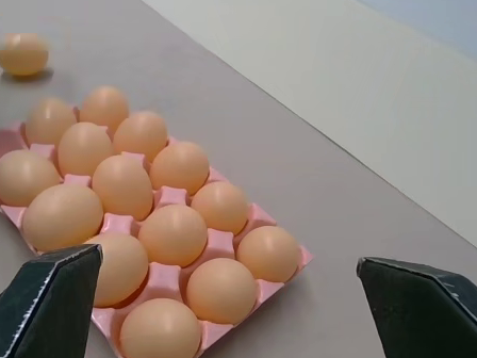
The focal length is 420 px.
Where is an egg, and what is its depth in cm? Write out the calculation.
Position in the image: (161, 332)
Edges: (119, 336), (200, 336)
Size in pixels = 200 - 119 = 81 px
Physical size ~ 4.1 cm
Distance from the camera = focal length * physical size / size in pixels = 420 * 4.1 / 81 = 21.3 cm
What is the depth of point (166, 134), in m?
0.338
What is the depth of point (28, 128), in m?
0.322
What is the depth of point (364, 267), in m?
0.100
